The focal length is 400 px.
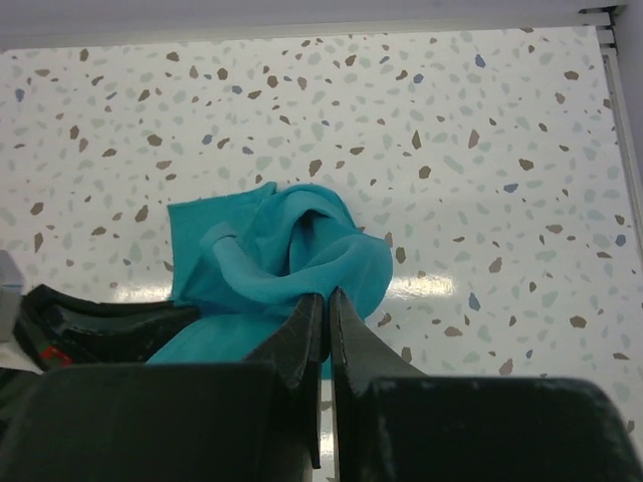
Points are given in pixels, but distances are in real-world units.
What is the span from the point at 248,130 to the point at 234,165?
0.052 m

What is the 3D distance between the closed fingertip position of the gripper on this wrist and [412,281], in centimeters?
34.5

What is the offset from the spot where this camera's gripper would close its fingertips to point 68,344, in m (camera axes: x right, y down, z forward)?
(-0.164, 0.044, 0.099)

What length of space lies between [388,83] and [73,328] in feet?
1.514

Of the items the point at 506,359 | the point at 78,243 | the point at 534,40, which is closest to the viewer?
the point at 506,359

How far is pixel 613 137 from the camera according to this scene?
51.0cm

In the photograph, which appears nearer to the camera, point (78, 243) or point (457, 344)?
point (457, 344)

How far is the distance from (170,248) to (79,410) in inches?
19.48

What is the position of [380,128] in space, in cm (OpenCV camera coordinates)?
(6.7, -15.7, 52.0)

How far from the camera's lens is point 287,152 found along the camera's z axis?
51.5 cm

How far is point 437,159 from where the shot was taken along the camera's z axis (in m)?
0.509

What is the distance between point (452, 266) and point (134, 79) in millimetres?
496

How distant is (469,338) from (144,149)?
0.478 m

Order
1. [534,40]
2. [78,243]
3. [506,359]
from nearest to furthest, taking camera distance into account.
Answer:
[506,359] → [78,243] → [534,40]

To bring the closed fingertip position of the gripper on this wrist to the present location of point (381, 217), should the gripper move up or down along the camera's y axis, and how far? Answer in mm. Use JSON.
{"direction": "up", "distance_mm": 55}

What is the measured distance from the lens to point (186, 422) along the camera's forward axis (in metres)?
0.031

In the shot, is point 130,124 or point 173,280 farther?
point 130,124

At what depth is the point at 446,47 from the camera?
54.2cm

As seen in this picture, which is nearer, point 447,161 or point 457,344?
point 457,344

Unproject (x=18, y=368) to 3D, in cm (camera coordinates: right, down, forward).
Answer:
(-19.9, 7.7, 25.0)

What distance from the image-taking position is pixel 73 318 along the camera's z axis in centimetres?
25.7

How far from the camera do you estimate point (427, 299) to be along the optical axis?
1.552 feet

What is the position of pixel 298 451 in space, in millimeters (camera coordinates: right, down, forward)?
(-5, 33, 63)

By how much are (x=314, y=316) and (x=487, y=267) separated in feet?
1.376

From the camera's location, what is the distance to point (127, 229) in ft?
1.636

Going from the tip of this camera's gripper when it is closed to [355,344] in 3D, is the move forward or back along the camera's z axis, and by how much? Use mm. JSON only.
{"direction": "back", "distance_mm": 61}

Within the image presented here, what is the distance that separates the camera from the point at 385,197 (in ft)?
1.640
